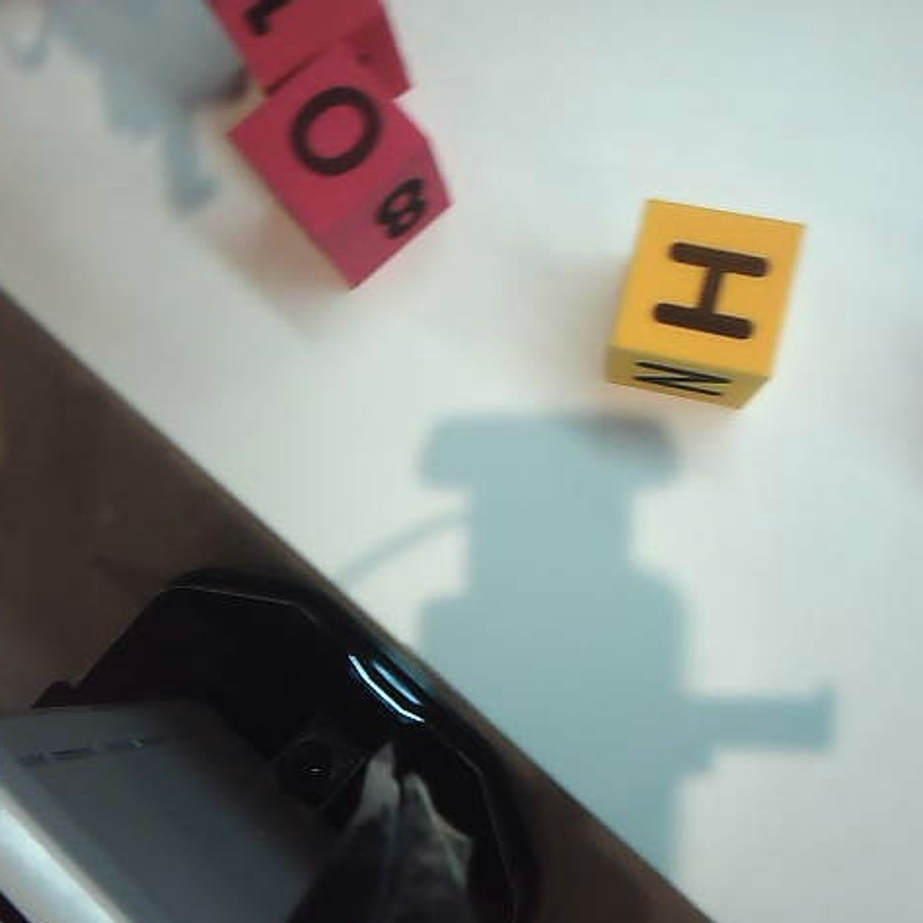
<question>left or right for the yellow block at (705, 300)</question>
<answer>Right!</answer>
